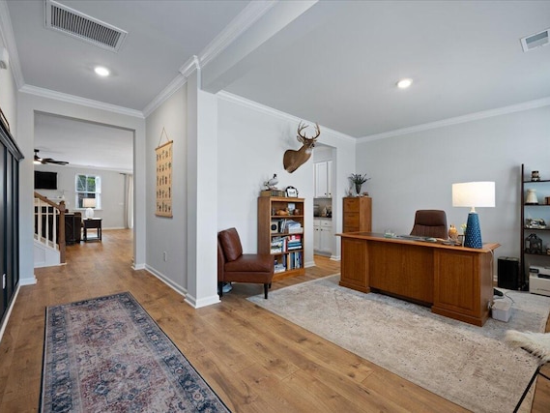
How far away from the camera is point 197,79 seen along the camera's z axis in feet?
9.70

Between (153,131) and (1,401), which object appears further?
(153,131)

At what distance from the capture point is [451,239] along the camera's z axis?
3.03 meters

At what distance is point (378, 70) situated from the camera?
3.03m

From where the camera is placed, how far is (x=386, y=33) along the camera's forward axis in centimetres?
239

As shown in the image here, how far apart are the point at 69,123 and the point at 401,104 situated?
236 inches

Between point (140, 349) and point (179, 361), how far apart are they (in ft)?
1.25

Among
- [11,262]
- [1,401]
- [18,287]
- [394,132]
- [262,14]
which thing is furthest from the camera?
[394,132]

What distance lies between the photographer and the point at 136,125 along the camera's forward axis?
14.8 feet

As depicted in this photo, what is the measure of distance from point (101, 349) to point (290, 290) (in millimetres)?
2157

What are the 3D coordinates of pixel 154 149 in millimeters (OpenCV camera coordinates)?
(-1913, -901, 4267)

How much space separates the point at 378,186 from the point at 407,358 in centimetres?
417

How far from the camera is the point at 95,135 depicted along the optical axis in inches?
239

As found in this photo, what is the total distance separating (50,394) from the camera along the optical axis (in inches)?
63.1

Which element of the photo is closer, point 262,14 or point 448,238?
point 262,14

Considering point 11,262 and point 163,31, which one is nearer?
point 163,31

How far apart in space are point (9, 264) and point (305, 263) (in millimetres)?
3923

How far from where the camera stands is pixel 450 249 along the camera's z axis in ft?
8.92

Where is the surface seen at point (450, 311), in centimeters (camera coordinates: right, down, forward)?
(179, 107, 275)

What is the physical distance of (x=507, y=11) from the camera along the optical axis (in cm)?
212

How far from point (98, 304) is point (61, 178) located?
9.24 m

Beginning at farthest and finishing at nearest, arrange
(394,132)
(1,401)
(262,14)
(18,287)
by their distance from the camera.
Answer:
(394,132) > (18,287) > (262,14) > (1,401)

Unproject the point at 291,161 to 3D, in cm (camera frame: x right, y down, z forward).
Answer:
(27, -75, 449)
